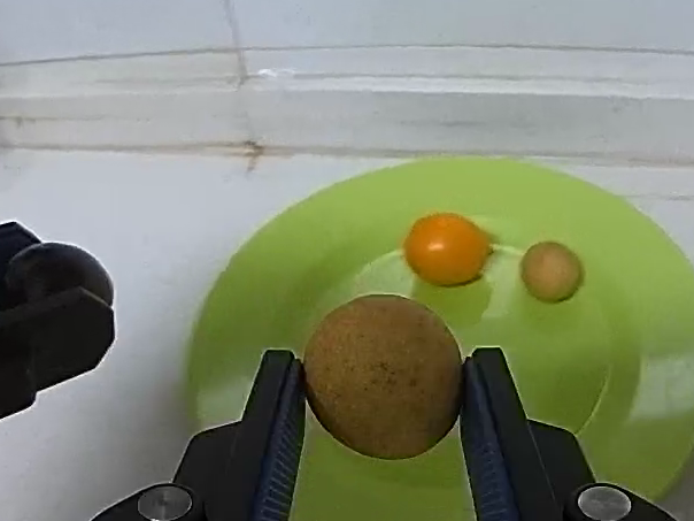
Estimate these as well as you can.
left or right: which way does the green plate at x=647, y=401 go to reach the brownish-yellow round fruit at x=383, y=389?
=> left
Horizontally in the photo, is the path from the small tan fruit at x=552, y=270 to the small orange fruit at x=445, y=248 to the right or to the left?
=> left
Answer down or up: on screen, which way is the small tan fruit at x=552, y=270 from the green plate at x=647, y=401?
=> up
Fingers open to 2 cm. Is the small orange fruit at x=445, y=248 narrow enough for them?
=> no
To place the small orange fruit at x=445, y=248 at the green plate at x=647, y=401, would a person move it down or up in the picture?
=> down
